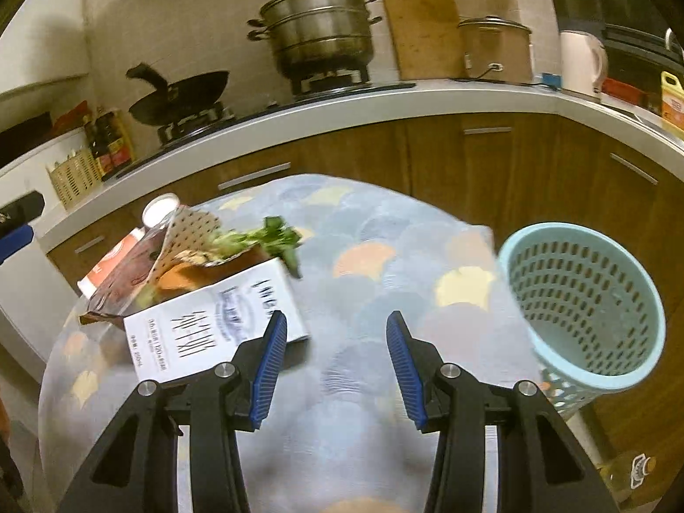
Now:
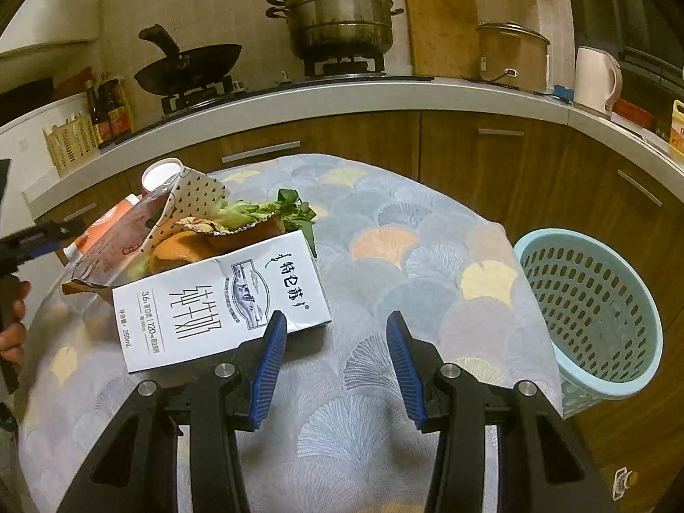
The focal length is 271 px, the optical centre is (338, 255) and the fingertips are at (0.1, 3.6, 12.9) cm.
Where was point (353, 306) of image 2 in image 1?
[332, 321]
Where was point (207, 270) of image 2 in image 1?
[200, 298]
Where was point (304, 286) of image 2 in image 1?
[282, 307]
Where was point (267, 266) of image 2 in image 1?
[250, 291]
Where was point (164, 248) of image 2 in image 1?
[167, 279]
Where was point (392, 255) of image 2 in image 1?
[372, 269]
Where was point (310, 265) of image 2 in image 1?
[287, 288]
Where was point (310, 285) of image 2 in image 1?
[288, 306]
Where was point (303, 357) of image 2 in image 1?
[286, 369]
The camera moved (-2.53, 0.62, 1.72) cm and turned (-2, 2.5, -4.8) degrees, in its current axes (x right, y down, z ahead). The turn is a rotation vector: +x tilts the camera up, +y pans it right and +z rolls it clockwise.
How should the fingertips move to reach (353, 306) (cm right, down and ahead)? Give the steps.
Same point in image 1: (332, 321)
Lens distortion: small
With the camera's turn undone = (332, 321) rotated by (2, -2.5, 4.8) degrees = (315, 310)
Parallax in x = 315 - 353 = -38 px
Pixels from centre = 315 - 338 = -23 px
Depth = (focal length * move right - pixels from centre * move ahead) / parallax = (271 * (-2.53) - (-23) * 1.72) / (-38) = (-685.63 - (-39.56)) / (-38) = -646.07 / (-38) = 17.0 cm
Right of the camera = (x - centre x) * depth / focal length = (353 - 338) * 17.0 / 271 = 0.9 cm
Down from the camera = (y - centre y) * depth / focal length = (306 - 255) * 17.0 / 271 = 3.2 cm
From the fingertips = (right, down, depth) - fingertips = (0.9, 3.2, 17.0) - (0.1, 3.6, 12.9) = (0.8, -0.4, 4.1) cm
If I closed now, would that point be between the fingertips? no
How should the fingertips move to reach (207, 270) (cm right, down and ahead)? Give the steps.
Same point in image 1: (200, 298)
Lens distortion: too large to triangulate
Depth by eye: about 13.9 cm
Right of the camera: about -7.4 cm
Down from the camera: about 0.9 cm
From the fingertips = (right, down, depth) - fingertips = (-7.4, 0.9, 13.9) - (0.1, 3.6, 12.9) = (-7.5, -2.7, 1.0) cm
If I closed now, would that point be between the fingertips? no
